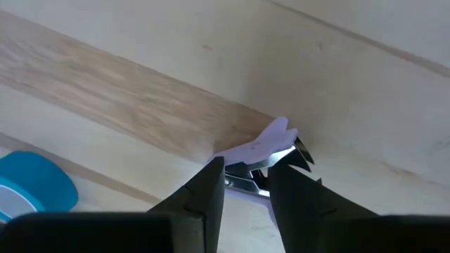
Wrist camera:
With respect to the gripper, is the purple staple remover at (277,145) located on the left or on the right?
I'm going with right.

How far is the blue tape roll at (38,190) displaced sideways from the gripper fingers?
About 13.7 centimeters left.

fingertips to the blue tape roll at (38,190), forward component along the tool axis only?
The blue tape roll at (38,190) is 3.3 centimeters ahead.

